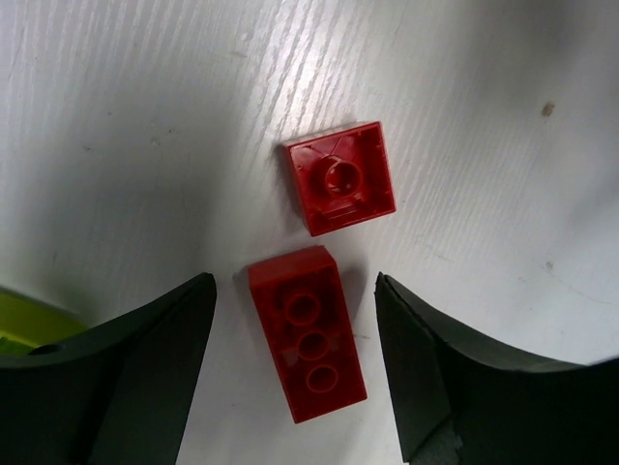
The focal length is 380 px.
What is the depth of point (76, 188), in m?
0.13
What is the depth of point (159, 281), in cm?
14.6
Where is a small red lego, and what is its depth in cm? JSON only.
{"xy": [295, 288], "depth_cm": 13.7}
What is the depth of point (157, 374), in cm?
9.3
